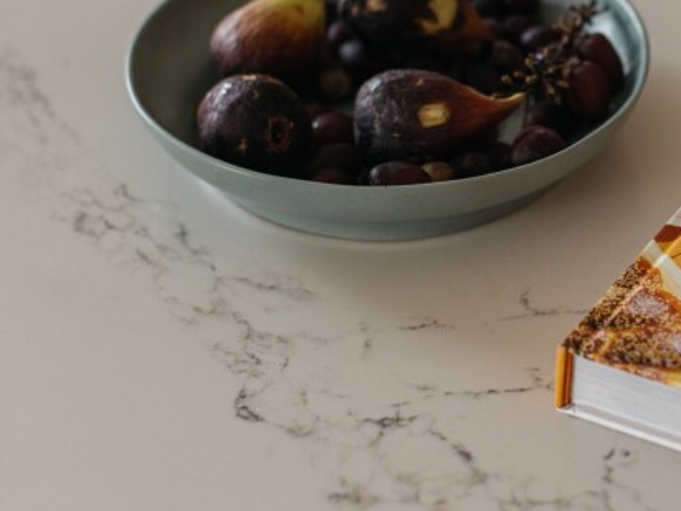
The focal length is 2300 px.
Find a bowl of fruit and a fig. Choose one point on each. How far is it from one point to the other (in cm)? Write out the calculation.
Bowl of fruit: at (389, 81), depth: about 88.3 cm
Fig: at (422, 116), depth: about 87.6 cm
Gap in the image plane: about 1.9 cm
Depth gap = 88.3 - 87.6 = 0.7 cm
Distance = sqrt(gap in the image plane^2 + depth gap^2) = sqrt(1.9^2 + 0.7^2) = 2.0 cm
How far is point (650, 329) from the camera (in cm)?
81.4
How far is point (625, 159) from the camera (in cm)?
97.0
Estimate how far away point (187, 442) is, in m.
0.815
